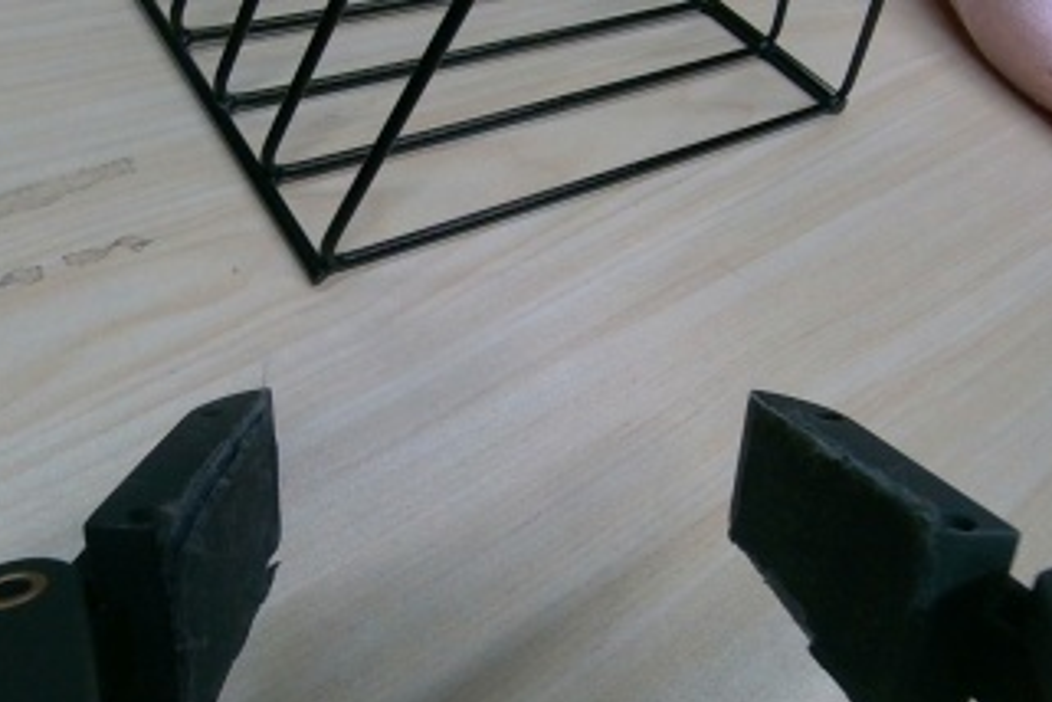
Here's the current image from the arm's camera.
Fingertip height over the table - 3.1 cm
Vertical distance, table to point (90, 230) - 0.0 cm
